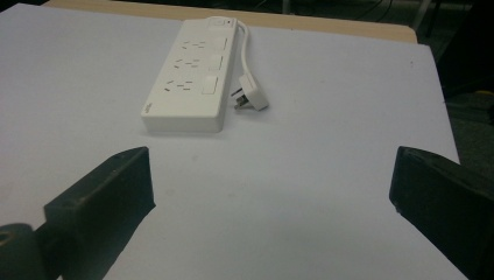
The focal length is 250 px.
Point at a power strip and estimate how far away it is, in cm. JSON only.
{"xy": [185, 103], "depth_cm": 27.7}
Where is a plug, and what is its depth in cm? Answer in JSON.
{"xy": [253, 97], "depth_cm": 27.5}
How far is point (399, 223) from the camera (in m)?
0.206
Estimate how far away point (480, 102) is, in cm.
111.5
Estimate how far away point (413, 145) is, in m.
0.254
